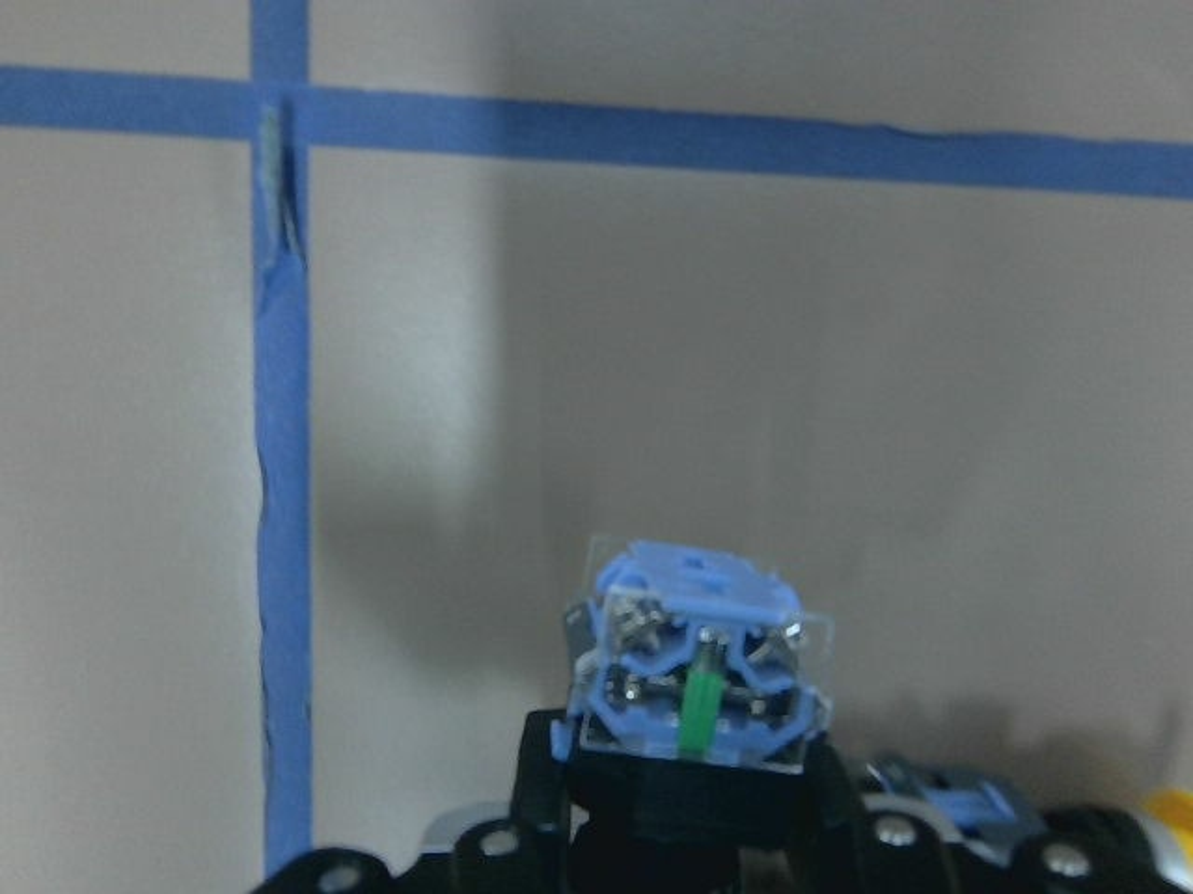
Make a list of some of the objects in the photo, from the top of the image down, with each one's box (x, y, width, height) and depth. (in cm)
1. blue tape: [252, 0, 61, 874]; 15.1 cm
2. blue tape: [0, 65, 255, 75]; 15.1 cm
3. blue tape: [308, 88, 885, 111]; 15.4 cm

